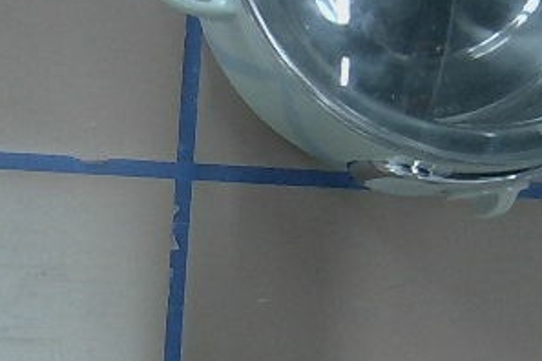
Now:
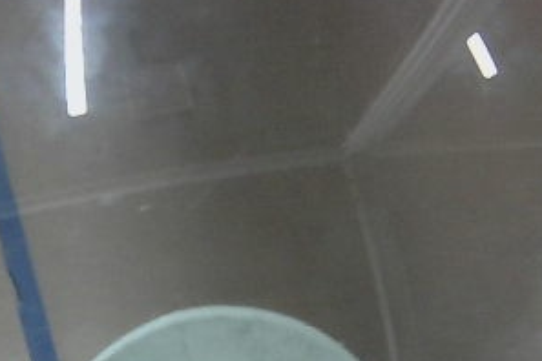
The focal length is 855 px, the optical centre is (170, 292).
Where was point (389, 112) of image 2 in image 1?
out of view
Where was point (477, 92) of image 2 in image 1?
out of view
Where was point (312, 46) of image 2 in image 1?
out of view
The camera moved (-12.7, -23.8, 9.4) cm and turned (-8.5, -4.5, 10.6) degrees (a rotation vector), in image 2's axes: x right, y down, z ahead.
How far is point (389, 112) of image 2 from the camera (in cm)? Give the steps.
In image 1: out of view, so can't triangulate
Depth by eye: about 31.8 cm
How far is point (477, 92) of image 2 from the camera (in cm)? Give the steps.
In image 1: out of view, so can't triangulate
Depth by eye: about 31.5 cm
